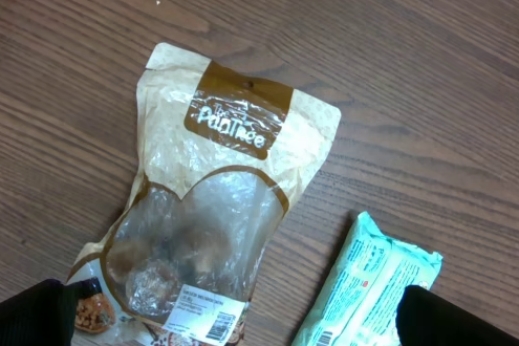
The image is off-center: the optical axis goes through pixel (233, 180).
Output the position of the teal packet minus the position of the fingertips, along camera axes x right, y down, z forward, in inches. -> (3.5, 3.5, 6.6)
